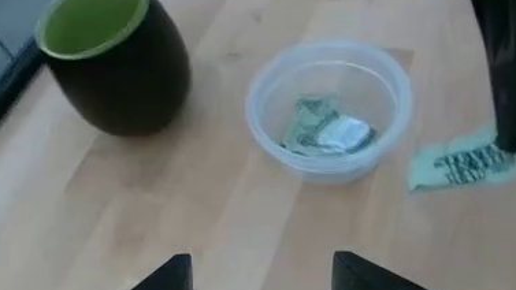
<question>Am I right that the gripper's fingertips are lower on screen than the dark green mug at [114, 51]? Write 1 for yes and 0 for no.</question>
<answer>1</answer>
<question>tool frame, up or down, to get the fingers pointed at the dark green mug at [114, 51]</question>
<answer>up</answer>
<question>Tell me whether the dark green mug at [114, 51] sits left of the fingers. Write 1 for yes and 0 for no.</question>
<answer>1</answer>
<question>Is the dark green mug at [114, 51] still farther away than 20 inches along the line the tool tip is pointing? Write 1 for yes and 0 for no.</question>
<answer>0</answer>
